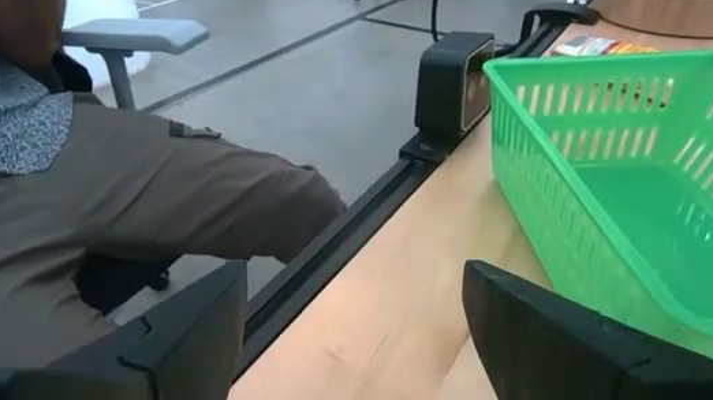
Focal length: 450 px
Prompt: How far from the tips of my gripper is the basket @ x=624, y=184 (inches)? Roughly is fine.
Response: ~7 inches.

